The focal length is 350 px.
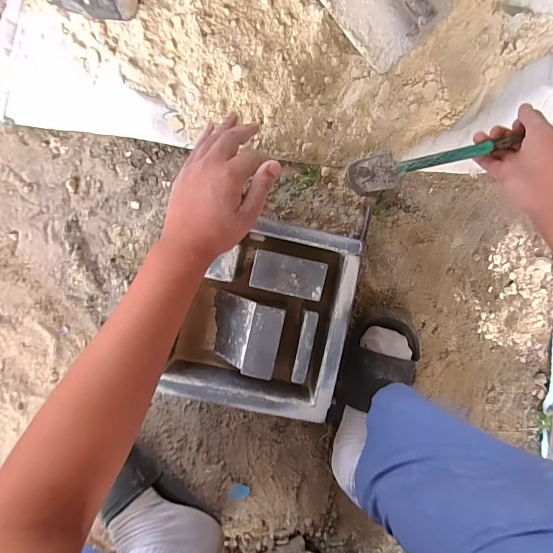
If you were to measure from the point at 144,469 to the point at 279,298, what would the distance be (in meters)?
0.327

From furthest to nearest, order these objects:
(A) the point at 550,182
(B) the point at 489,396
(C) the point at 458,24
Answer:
(B) the point at 489,396
(C) the point at 458,24
(A) the point at 550,182

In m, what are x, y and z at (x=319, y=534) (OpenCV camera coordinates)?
(0.075, 0.422, 0.594)

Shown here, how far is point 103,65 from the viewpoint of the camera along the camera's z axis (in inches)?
20.52

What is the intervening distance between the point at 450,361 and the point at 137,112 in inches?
25.01

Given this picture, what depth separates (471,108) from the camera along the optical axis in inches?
20.60

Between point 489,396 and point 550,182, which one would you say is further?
point 489,396

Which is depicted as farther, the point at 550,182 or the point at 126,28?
the point at 126,28

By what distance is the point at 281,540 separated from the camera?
0.584m

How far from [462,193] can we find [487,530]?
1.608 feet

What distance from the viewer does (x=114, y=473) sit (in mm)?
319

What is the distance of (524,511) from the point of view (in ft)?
0.652

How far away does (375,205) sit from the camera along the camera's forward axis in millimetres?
548

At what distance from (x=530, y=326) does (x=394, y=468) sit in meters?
0.386

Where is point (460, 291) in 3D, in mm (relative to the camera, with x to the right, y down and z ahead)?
(317, 25, 568)

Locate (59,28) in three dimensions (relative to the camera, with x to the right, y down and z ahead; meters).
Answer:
(-0.309, -0.360, 0.520)

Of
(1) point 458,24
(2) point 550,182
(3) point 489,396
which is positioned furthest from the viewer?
(3) point 489,396

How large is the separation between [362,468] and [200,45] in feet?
2.022

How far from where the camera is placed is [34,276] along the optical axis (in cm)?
58.0

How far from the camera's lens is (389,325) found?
523 mm

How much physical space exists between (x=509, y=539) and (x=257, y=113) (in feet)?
1.758

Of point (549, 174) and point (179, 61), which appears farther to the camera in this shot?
point (179, 61)

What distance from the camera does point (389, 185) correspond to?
51.5cm
